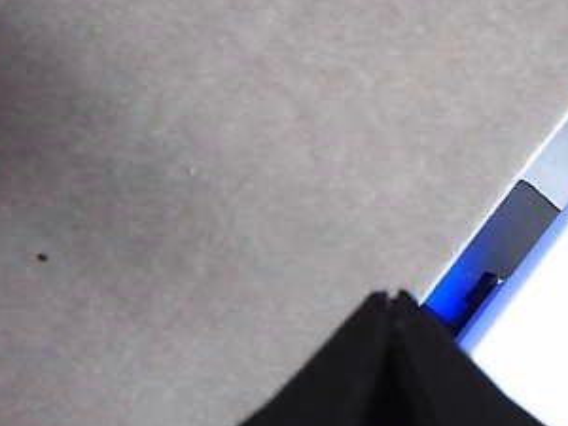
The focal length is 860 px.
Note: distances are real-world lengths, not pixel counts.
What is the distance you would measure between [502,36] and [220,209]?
13.6 cm

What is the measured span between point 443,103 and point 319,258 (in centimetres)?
8.0

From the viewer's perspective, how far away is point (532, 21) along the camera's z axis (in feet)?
1.136

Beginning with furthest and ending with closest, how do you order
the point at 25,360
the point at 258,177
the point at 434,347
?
the point at 258,177
the point at 25,360
the point at 434,347

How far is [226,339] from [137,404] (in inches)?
1.39

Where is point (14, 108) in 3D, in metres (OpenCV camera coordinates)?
(-0.093, -0.037, 0.312)

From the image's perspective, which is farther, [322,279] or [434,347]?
[322,279]

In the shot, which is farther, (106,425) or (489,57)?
(489,57)

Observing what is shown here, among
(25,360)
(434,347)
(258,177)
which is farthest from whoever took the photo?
(258,177)

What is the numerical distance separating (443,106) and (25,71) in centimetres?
15.5

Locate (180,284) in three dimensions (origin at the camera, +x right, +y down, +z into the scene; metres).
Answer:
(-0.036, 0.025, 0.311)

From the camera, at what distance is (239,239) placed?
317 mm

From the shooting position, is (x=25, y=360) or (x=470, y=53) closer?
(x=25, y=360)

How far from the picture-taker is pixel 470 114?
33.6 cm

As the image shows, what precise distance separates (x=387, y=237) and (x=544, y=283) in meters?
0.065

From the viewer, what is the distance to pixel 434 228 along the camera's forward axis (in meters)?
0.327

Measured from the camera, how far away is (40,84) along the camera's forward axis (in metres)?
0.315

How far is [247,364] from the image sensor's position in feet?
1.019

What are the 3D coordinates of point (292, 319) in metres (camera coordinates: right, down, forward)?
(0.003, 0.038, 0.315)

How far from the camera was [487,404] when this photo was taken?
0.094 m

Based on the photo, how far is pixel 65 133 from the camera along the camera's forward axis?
12.34 inches

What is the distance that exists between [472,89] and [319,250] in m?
0.091

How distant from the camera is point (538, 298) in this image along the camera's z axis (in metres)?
0.327
